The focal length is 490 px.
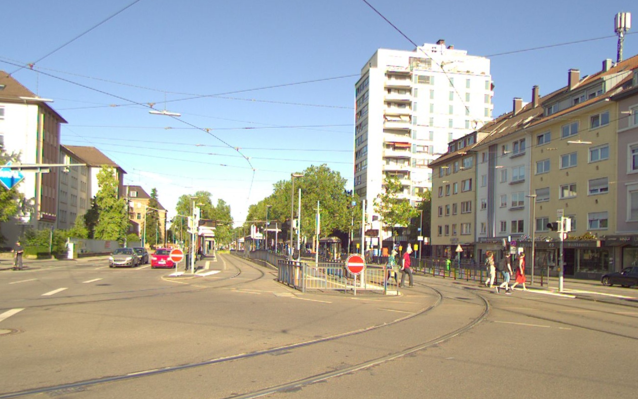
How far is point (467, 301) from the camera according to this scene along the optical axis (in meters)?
14.3

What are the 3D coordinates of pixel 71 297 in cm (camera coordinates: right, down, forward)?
(-622, 236, 1168)

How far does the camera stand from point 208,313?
9.64 m

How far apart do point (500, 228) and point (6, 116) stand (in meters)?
57.9

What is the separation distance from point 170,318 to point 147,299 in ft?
10.2

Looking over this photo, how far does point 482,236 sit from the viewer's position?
5715 cm

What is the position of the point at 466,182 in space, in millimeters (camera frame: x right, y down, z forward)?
(18859, -1996, 64450)

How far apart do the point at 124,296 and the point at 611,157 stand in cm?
4188

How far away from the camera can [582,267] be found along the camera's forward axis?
44000mm

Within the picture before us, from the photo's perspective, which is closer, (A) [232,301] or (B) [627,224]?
(A) [232,301]

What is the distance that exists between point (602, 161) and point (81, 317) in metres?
44.6

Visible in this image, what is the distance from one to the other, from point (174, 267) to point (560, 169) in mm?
36978

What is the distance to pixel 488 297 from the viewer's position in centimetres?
1584

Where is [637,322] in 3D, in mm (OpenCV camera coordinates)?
(7060, 2644, 11156)

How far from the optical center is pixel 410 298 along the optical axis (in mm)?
14681

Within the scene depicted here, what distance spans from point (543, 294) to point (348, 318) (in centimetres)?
1075

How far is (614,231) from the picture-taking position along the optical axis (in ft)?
129

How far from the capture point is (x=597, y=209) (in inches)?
1695

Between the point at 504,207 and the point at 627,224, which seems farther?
the point at 504,207

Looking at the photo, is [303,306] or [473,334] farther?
[303,306]

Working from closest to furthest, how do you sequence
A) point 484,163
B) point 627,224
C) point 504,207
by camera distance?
point 627,224 → point 504,207 → point 484,163

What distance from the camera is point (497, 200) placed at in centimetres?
5728

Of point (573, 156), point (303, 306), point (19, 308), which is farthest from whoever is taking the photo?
point (573, 156)
